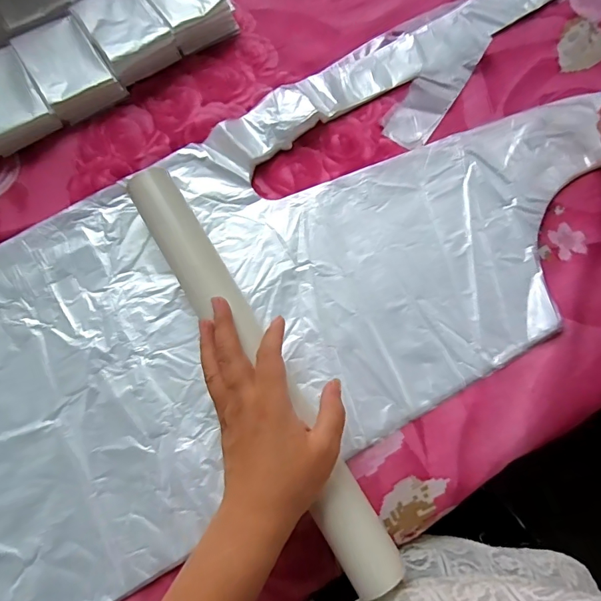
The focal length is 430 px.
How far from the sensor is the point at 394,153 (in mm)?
397

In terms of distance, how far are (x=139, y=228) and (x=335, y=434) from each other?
0.248 meters

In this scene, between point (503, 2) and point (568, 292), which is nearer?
point (568, 292)

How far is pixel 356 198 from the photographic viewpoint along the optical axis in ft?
1.253

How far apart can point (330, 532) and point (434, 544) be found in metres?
0.100

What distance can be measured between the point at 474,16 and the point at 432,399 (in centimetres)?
36.8

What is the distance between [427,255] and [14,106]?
1.275 ft

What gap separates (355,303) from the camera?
35.8cm

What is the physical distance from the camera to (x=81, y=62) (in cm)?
40.2

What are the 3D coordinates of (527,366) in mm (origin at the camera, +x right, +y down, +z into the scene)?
(183, 53, 337)

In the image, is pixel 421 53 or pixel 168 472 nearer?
pixel 168 472

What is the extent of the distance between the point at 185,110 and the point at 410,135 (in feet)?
0.702

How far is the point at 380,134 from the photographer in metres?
0.402

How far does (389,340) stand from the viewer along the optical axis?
0.350 meters

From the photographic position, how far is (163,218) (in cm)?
34.7

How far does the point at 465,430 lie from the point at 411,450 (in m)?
0.045

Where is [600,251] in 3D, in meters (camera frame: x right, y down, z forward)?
(0.255, -0.041, 0.357)

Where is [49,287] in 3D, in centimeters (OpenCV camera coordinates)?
(-21.2, -1.0, 36.8)

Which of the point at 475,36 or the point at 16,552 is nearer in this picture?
the point at 16,552

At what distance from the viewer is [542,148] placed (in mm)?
386

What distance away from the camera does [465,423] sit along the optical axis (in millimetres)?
331
